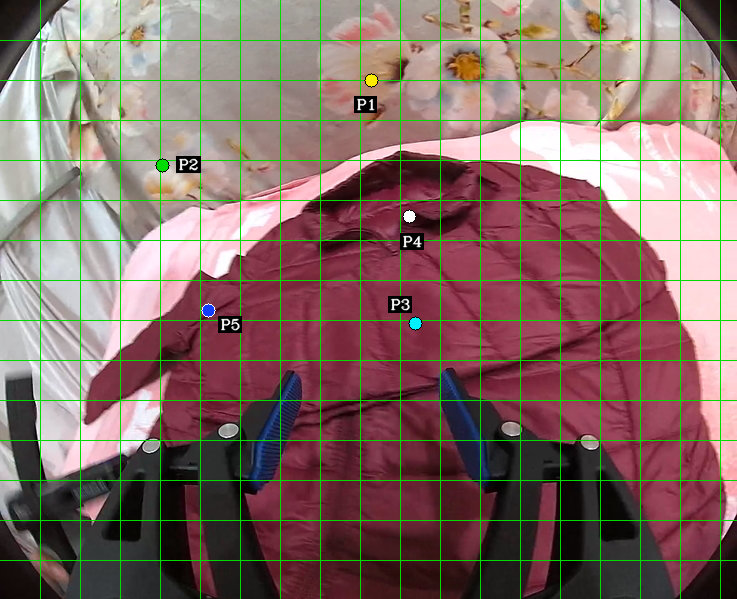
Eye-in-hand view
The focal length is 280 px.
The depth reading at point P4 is 11.8 in.
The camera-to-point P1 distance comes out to 14.7 in.
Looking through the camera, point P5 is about 13.6 in away.
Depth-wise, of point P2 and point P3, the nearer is point P3.
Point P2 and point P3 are 27.7 in apart.
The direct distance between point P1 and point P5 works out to 17.6 in.
